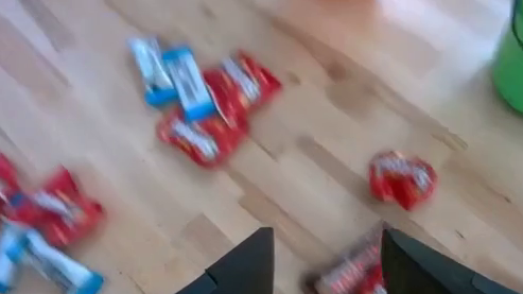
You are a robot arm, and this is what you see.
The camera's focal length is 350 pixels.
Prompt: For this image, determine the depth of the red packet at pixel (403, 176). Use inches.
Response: 12.7 in.

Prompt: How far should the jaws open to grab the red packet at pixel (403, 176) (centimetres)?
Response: Probably around 4.3 cm.

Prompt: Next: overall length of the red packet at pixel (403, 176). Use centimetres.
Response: Approximately 6.2 cm.

